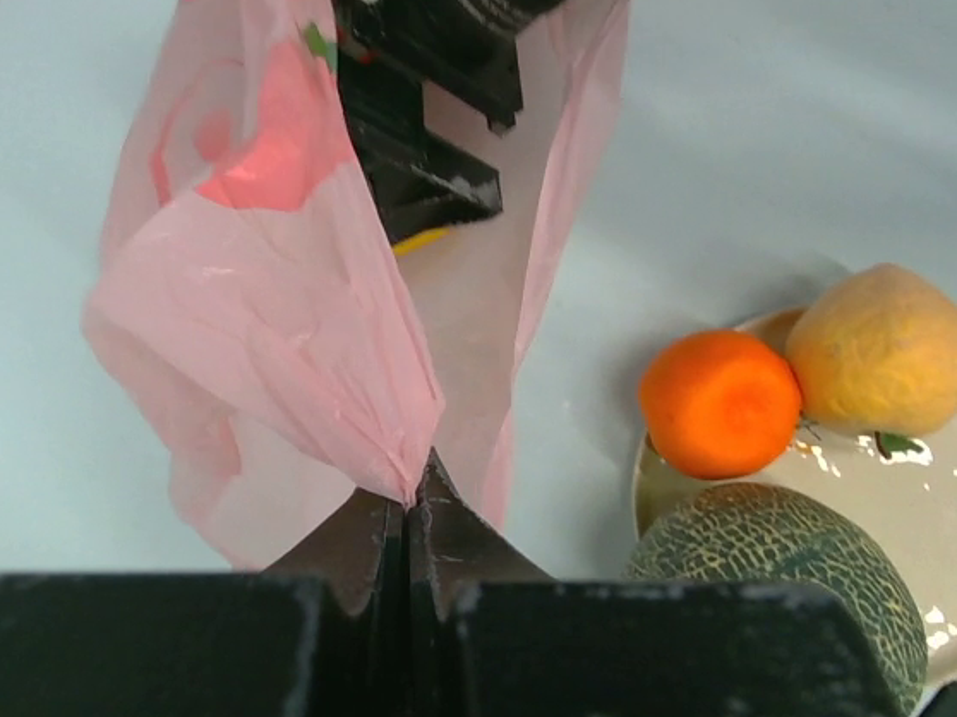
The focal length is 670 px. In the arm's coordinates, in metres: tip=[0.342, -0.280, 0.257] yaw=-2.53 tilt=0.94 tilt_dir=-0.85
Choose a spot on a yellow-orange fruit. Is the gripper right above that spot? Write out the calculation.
Yellow-orange fruit: pixel (882, 350)
Spot straight below the gripper: (470, 420)
Offset right in the image ≈ 0.182 m
Offset up in the image ≈ 0.031 m
Image right, in the arm's axes = (cos(yaw), sin(yaw)) = (cos(-2.53), sin(-2.53)) = (-0.819, -0.574)
Image up, in the arm's axes = (-sin(yaw), cos(yaw)) = (0.574, -0.819)
Move = offset right × image right + offset up × image up = 0.182 × (-0.819, -0.574) + 0.031 × (0.574, -0.819) = (-0.131, -0.130) m
Goal = tip + move = (0.342, -0.280) + (-0.131, -0.130) = (0.211, -0.410) m
Distance to move = √((-0.131)² + (-0.130)²) = 0.185 m
Lined up (within 0.02 m)? 0.185 ≥ 0.02, so no
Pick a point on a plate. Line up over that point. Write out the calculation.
Plate: pixel (846, 475)
Spot straight below the gripper: (470, 420)
Offset right in the image ≈ 0.199 m
Offset up in the image ≈ -0.030 m
Image right, in the arm's axes = (cos(yaw), sin(yaw)) = (cos(-2.53), sin(-2.53)) = (-0.819, -0.574)
Image up, in the arm's axes = (-sin(yaw), cos(yaw)) = (0.574, -0.819)
Move = offset right × image right + offset up × image up = 0.199 × (-0.819, -0.574) + (-0.030) × (0.574, -0.819) = (-0.180, -0.090) m
Goal = tip + move = (0.342, -0.280) + (-0.180, -0.090) = (0.162, -0.370) m
Distance to move = √((-0.180)² + (-0.090)²) = 0.201 m
Lined up before moving (within 0.02 m)? 0.201 ≥ 0.02, so no
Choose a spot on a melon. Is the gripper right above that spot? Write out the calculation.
Melon: pixel (777, 560)
Spot straight below the gripper: (470, 420)
Offset right in the image ≈ 0.126 m
Offset up in the image ≈ -0.052 m
Image right, in the arm's axes = (cos(yaw), sin(yaw)) = (cos(-2.53), sin(-2.53)) = (-0.819, -0.574)
Image up, in the arm's axes = (-sin(yaw), cos(yaw)) = (0.574, -0.819)
Move = offset right × image right + offset up × image up = 0.126 × (-0.819, -0.574) + (-0.052) × (0.574, -0.819) = (-0.133, -0.030) m
Goal = tip + move = (0.342, -0.280) + (-0.133, -0.030) = (0.209, -0.310) m
Distance to move = √((-0.133)² + (-0.030)²) = 0.136 m
Lined up (within 0.02 m)? 0.136 ≥ 0.02, so no
